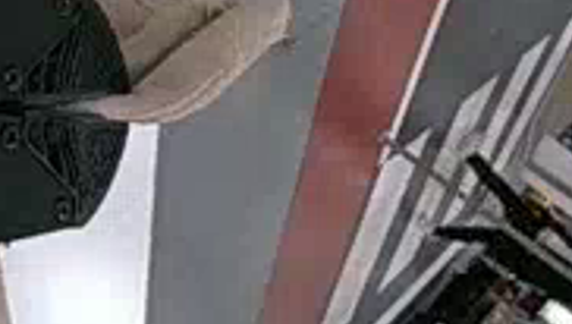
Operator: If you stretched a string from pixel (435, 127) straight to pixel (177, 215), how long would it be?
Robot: 2.41 m.
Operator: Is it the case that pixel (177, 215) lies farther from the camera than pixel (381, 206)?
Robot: No.
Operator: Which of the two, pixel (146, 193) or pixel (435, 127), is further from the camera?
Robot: Pixel (435, 127).
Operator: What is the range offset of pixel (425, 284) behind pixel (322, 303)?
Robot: 3.12 m.
